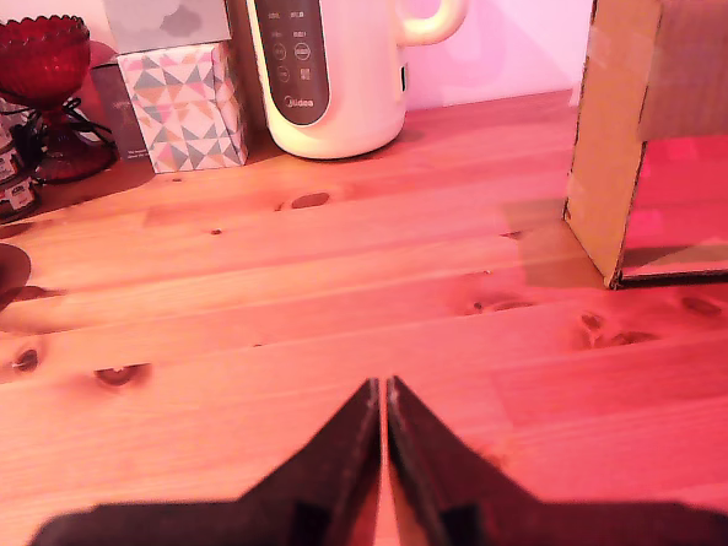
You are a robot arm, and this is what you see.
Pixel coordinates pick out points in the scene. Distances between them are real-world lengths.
Measure how far pixel (x=120, y=172) and pixel (x=556, y=42) are from each other.
Answer:
Roughly 51.2 cm.
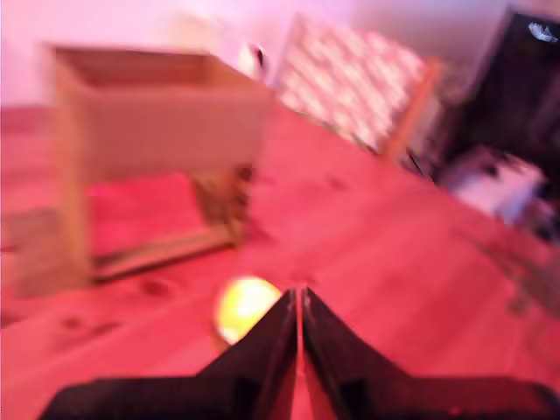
Measure how far pixel (x=122, y=271) and pixel (x=24, y=214) are from each other.
Answer:
Roughly 13.1 cm.
